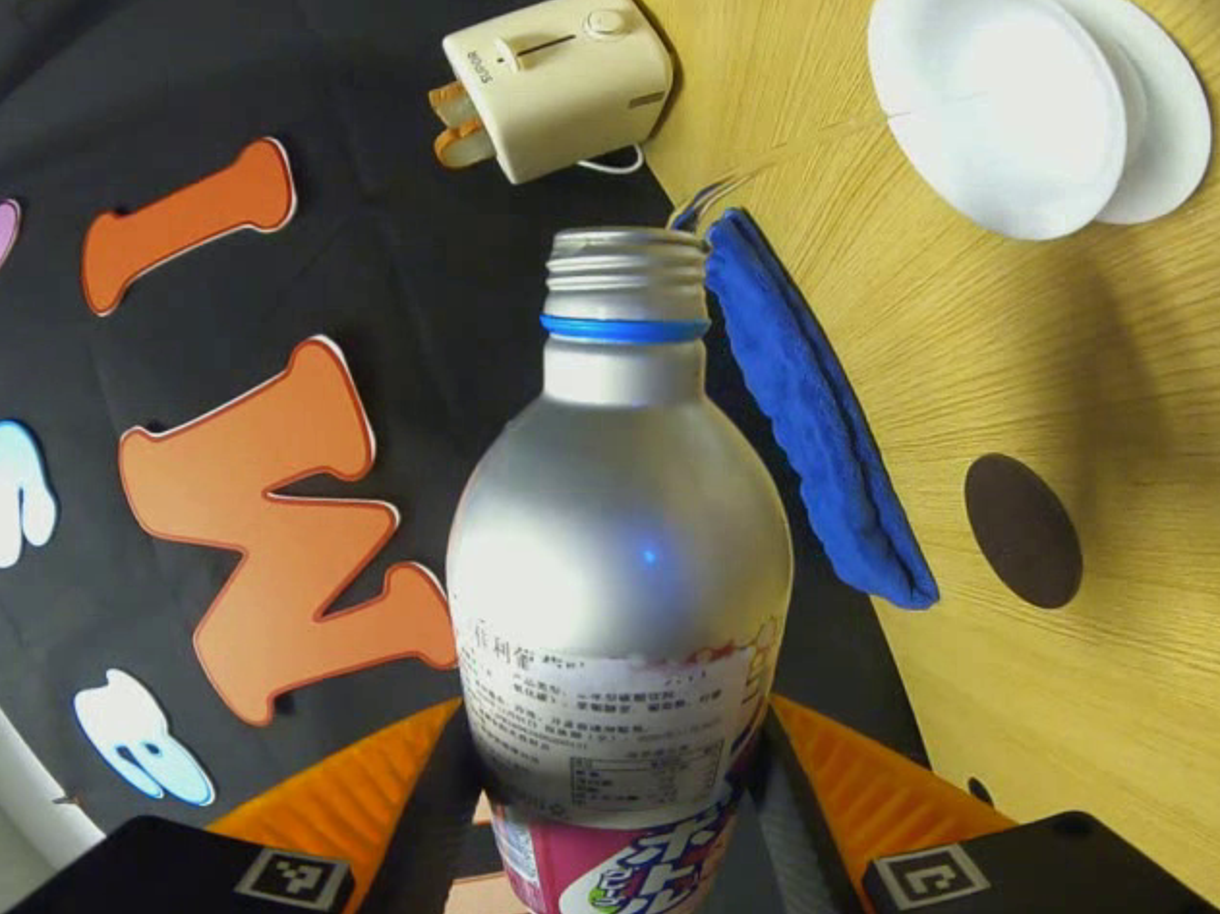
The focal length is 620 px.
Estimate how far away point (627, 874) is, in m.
0.105
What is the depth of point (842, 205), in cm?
29.9
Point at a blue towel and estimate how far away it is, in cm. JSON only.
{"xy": [778, 337], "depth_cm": 43.3}
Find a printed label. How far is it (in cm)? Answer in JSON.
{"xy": [606, 733], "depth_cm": 9.2}
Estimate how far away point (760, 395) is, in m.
0.533
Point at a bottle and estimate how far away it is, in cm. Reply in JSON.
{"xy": [623, 530], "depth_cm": 8.8}
